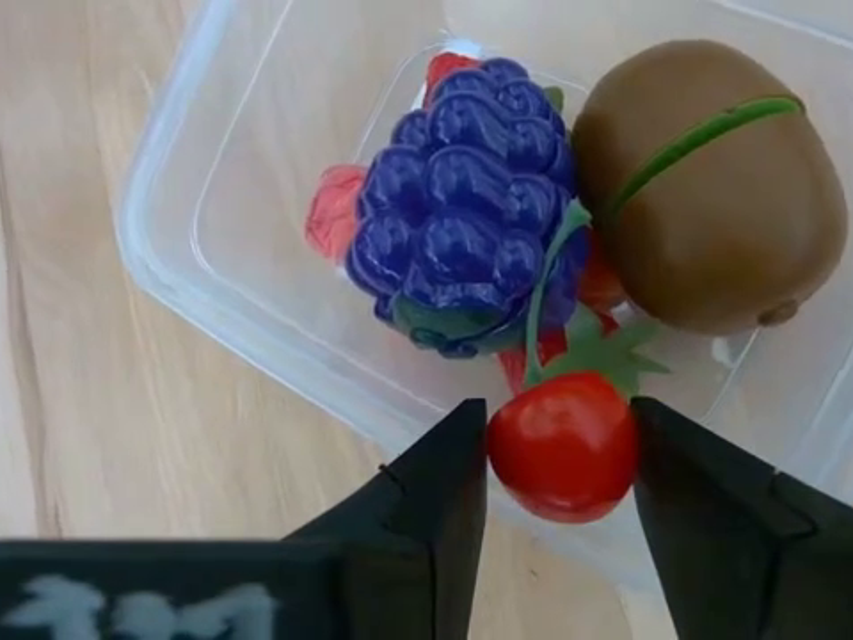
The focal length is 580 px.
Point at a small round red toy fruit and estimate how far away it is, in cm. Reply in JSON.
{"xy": [560, 432], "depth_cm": 9.1}
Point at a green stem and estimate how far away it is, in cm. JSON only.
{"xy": [761, 107], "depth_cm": 11.0}
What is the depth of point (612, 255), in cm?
12.1
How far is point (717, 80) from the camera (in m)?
0.116
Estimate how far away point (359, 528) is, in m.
0.060
